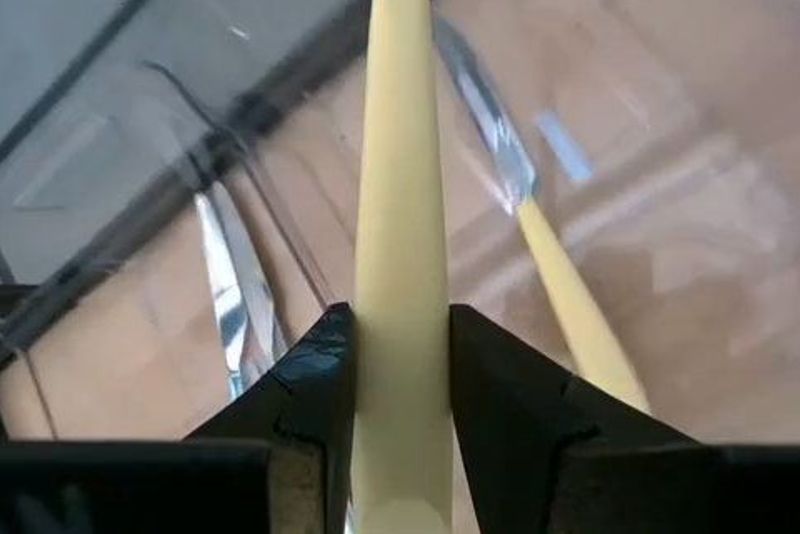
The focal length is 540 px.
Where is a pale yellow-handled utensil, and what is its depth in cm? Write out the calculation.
Position in the image: (399, 239)
Endpoints: (357, 239), (445, 239)
Apparent span = 445 - 357 = 88 px
Physical span ≈ 1.6 cm
Distance = focal length × physical span / apparent span = 540 × 1.6 / 88 = 9.8 cm
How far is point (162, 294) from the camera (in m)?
0.348
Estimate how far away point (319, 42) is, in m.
0.288
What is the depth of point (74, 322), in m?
0.382
